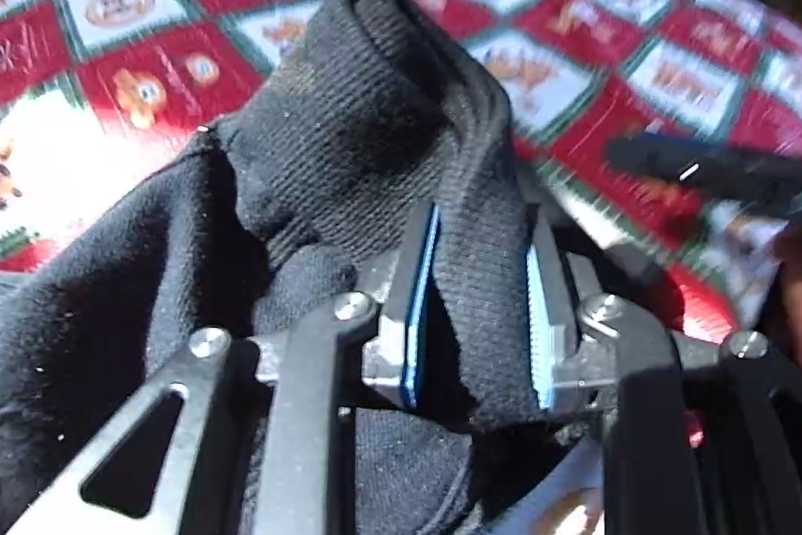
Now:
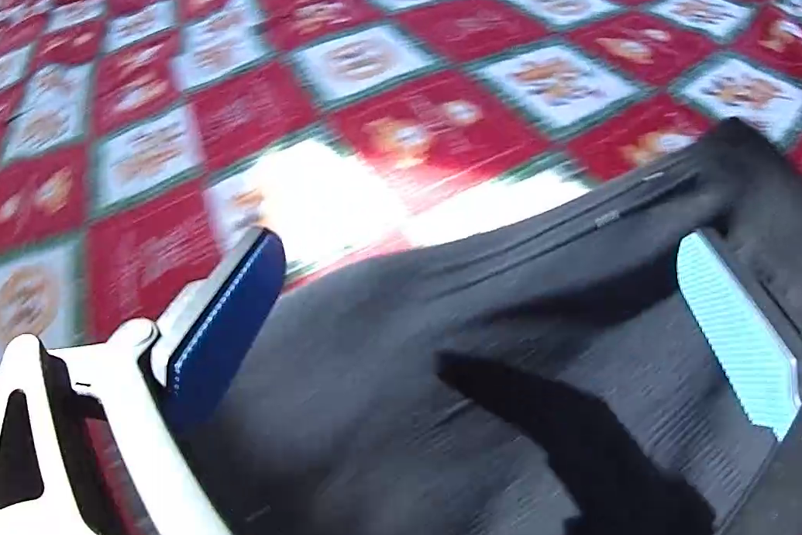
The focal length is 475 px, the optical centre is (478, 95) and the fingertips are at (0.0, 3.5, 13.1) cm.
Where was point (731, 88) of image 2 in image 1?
[501, 66]
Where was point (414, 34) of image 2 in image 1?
out of view
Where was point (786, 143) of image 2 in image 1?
[549, 131]
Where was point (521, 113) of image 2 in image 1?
[266, 74]
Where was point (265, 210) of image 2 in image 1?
[9, 168]
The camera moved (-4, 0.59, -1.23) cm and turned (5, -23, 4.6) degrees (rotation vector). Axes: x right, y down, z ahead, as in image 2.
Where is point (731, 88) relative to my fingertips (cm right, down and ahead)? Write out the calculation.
Same point in image 1: (501, 66)
Lens distortion: too large to triangulate
Depth ≈ 30.7 cm
Right of the camera ≈ 18.2 cm
Down from the camera ≈ -0.5 cm
From the fingertips = (right, down, depth) - fingertips = (18.2, -0.5, 30.7) - (0.0, 3.5, 13.1) = (18.2, -4.0, 17.6) cm
Between the fingers? no
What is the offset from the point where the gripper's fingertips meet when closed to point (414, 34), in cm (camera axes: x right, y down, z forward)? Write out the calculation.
Same point in image 1: out of view, so can't triangulate
Depth ≈ 36.9 cm
Right of the camera = (x - centre x) · depth / focal length = (414 - 478) · 36.9 / 475 = -5.0 cm
Down from the camera = (y - centre y) · depth / focal length = (34 - 95) · 36.9 / 475 = -4.7 cm
From the fingertips = (right, down, depth) - fingertips = (-5.0, -4.7, 36.9) - (0.0, 3.5, 13.1) = (-5.0, -8.2, 23.8) cm
Between the fingers? no
